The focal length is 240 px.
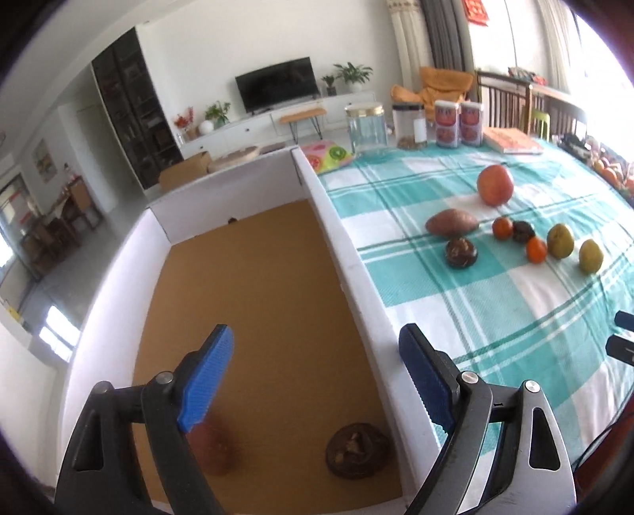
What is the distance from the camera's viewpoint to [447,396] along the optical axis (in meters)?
0.063

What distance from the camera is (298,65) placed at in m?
2.056

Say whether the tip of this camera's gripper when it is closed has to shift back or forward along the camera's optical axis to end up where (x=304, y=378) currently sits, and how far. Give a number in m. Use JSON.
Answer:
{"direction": "forward", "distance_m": 0.075}

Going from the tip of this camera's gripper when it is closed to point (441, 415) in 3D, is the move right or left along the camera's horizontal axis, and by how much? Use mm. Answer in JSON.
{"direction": "right", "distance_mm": 43}

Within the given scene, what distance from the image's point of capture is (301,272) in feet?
0.993

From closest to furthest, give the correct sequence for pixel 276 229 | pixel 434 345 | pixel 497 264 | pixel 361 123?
1. pixel 434 345
2. pixel 497 264
3. pixel 276 229
4. pixel 361 123

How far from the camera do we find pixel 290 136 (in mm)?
2513

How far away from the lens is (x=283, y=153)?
1.218 ft

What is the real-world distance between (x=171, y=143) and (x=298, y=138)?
158.1cm

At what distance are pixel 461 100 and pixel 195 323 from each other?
7.017 feet

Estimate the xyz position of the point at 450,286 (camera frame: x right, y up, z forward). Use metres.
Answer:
(0.153, -0.027, 0.243)

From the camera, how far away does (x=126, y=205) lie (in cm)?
281.3

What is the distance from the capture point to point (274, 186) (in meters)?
0.406

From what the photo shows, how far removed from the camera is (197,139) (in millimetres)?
2385

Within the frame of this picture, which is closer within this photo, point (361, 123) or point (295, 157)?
point (295, 157)

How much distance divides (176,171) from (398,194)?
2720 millimetres

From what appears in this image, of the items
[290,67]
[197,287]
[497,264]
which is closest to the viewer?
[497,264]

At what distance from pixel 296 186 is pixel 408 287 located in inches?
10.24

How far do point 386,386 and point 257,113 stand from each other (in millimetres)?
2998

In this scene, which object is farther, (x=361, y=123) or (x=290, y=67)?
(x=290, y=67)

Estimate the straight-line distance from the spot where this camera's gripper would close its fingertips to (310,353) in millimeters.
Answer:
106

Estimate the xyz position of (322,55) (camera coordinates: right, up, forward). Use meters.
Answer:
(0.098, 2.298, 2.003)

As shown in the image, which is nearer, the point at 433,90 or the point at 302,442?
the point at 302,442

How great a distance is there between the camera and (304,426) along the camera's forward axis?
172mm

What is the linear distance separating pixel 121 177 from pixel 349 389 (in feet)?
15.330

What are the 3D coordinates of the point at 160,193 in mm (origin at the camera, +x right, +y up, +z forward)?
(-1886, 842, 2508)

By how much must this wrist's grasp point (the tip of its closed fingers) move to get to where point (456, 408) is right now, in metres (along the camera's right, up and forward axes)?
(0.046, -0.012, -0.072)
